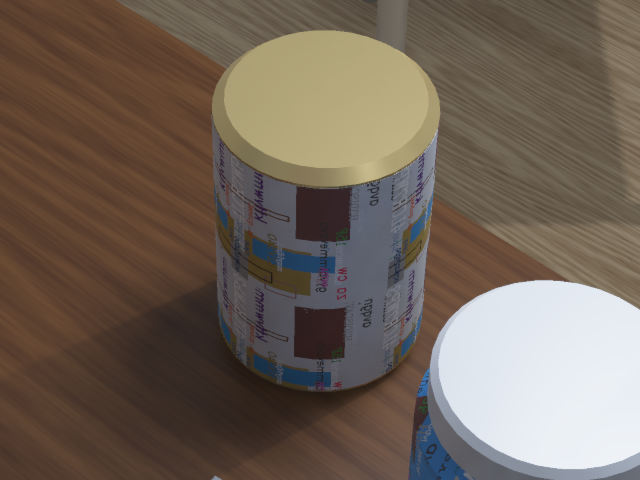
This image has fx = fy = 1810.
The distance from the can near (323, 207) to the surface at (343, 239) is 16 mm.
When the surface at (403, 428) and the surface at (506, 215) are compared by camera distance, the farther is the surface at (506, 215).
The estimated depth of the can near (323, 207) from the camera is 567 mm.
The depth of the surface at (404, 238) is 593 mm.
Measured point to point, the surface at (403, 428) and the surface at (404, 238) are 75 mm apart.
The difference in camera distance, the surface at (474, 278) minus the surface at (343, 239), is 100 mm.
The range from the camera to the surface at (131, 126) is 732 mm.
